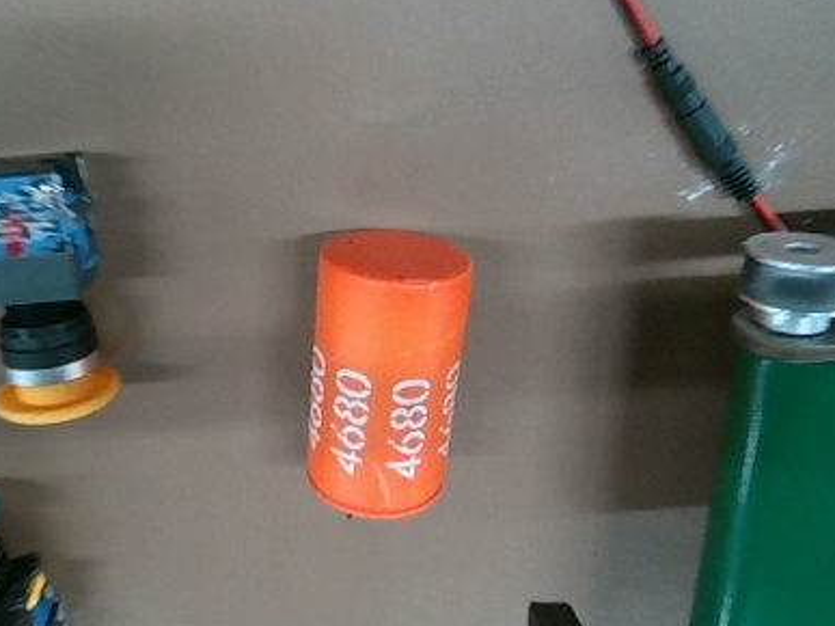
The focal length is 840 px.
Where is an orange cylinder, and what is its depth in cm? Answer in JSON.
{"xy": [391, 288], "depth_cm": 23.2}
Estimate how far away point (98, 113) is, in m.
0.252
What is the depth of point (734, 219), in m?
0.274
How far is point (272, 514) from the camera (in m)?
0.313
